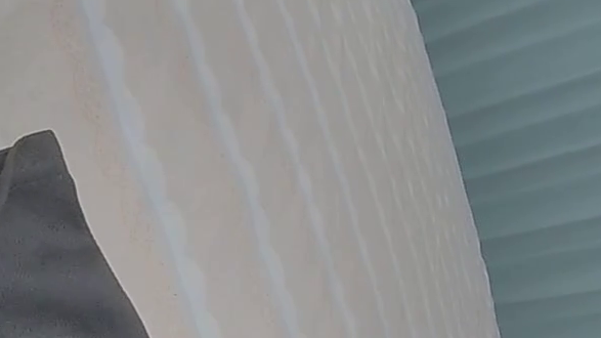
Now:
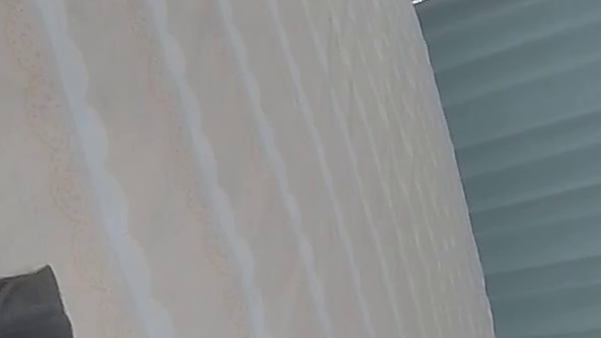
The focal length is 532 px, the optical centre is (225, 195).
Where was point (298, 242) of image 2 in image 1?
[297, 172]
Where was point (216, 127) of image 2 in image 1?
[218, 60]
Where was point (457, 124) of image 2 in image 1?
[448, 93]
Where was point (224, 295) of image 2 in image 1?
[231, 208]
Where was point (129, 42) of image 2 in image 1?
out of view
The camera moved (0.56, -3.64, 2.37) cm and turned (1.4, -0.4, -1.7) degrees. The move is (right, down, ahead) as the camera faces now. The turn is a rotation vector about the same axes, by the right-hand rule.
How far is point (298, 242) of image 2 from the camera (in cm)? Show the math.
Match in image 1: (297, 172)
Lens distortion: small
Without the rotation = (297, 172) rotated by (-1.4, 0.4, 1.7) degrees = (301, 187)
Parallax in y = 187 - 242 = -55 px
Pixels from centre = 187 - 195 = -8 px
Depth = (focal length * move down - pixels from centre * move ahead) / parallax = (532 * (-3.64) - (-8) * 2.37) / (-55) = (-1936.48 - (-18.96)) / (-55) = -1917.52 / (-55) = 34.9 cm
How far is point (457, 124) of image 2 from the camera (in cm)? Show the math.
Match in image 1: (448, 93)
Lens distortion: too large to triangulate
Estimated depth ~ 135.8 cm
